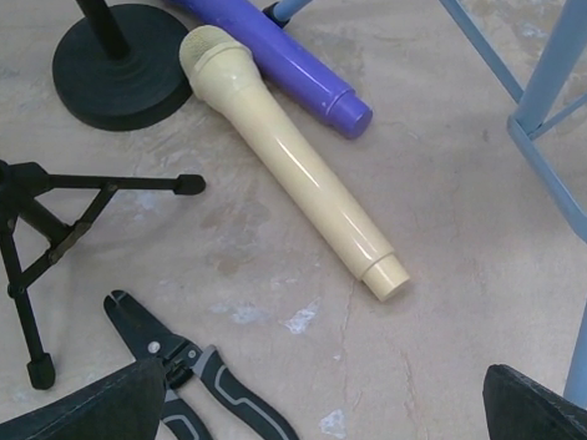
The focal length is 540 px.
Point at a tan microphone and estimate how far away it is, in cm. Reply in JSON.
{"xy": [219, 66], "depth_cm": 36.8}
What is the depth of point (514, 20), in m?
0.434
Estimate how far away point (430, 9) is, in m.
0.438
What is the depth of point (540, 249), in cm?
37.0
